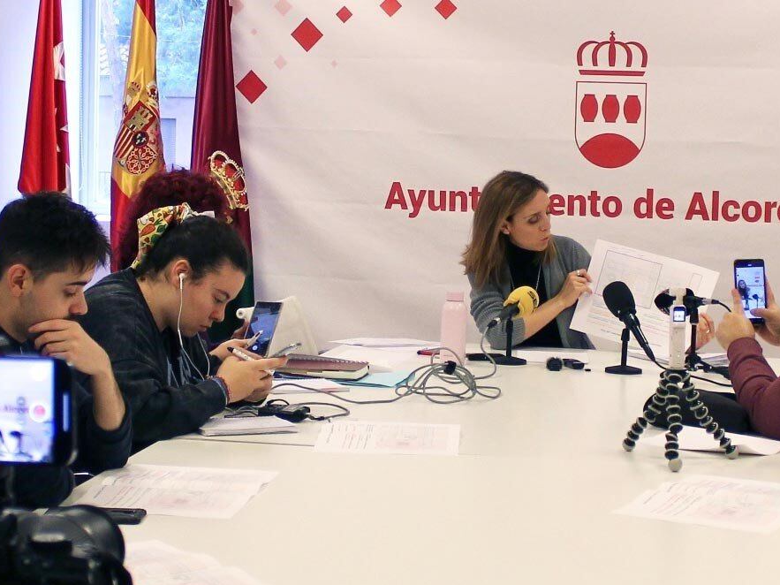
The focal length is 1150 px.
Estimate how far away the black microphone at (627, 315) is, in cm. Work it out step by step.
Edges: (615, 281), (657, 365)
True size across the line of sight ≈ 26.4 cm
Size in the image = sqrt((657 - 615)^2 + (365 - 281)^2) = 94 px
Distance = focal length * true size / size in the image = 1150 * 26.4 / 94 = 323.0 cm
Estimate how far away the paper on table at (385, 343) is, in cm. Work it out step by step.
Edges: (330, 342), (438, 344)
True size across the line of sight ≈ 36.6 cm
Size in the image = sqrt((438 - 330)^2 + (344 - 342)^2) = 108 px
Distance = focal length * true size / size in the image = 1150 * 36.6 / 108 = 389.7 cm
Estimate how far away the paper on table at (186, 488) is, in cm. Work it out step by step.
Edges: (78, 486), (254, 495)
True size across the line of sight ≈ 29.7 cm
Size in the image = sqrt((254 - 78)^2 + (495 - 486)^2) = 176 px
Distance = focal length * true size / size in the image = 1150 * 29.7 / 176 = 194.1 cm
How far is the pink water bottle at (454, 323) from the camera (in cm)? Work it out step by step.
Edges: (456, 292), (451, 360)
True size across the line of sight ≈ 19.6 cm
Size in the image = sqrt((456 - 451)^2 + (360 - 292)^2) = 68 px
Distance = focal length * true size / size in the image = 1150 * 19.6 / 68 = 331.5 cm
